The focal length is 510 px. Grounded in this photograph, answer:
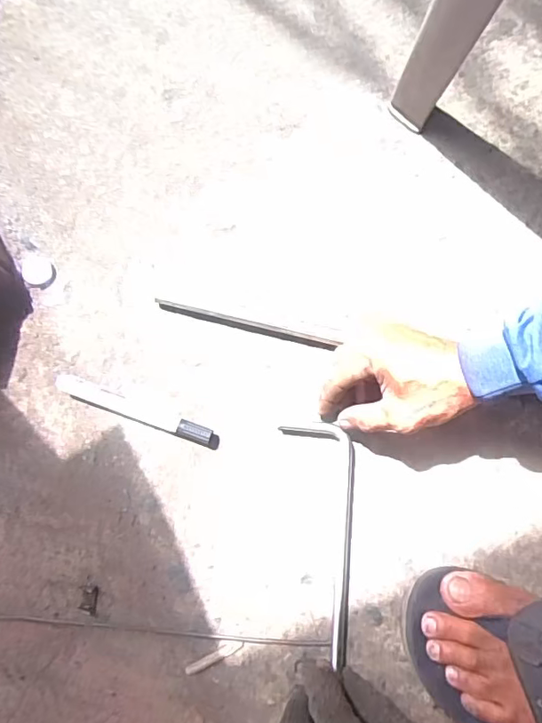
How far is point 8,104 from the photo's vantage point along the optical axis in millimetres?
513

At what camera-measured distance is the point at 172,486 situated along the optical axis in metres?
0.43

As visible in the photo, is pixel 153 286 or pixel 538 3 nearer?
pixel 153 286

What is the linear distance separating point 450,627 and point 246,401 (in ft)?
0.77

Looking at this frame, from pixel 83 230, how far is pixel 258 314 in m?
0.19

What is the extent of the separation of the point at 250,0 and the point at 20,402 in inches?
18.75

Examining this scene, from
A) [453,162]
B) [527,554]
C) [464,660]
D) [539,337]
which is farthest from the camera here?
[453,162]

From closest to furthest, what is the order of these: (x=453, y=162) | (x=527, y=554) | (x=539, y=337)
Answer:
(x=539, y=337) < (x=527, y=554) < (x=453, y=162)

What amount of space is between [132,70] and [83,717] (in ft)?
1.93

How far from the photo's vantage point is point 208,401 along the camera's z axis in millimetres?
452

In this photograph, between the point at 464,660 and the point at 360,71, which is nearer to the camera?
the point at 464,660

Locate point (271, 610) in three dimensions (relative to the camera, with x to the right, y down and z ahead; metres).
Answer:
(0.000, 0.200, 0.410)

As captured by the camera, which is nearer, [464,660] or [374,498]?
[464,660]

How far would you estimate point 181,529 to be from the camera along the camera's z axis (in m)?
0.43

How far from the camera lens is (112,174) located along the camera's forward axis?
0.50 metres

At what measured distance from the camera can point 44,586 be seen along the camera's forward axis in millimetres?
417

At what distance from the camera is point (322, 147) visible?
51.2 centimetres

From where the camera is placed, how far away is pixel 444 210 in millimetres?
495

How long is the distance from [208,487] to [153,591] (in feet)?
0.31

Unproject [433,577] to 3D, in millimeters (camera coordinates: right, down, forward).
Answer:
(126, 168, 398)

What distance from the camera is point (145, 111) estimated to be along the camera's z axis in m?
0.51

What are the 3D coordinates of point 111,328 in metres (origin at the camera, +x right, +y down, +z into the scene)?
(-0.144, -0.030, 0.463)

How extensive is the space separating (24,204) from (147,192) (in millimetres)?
116
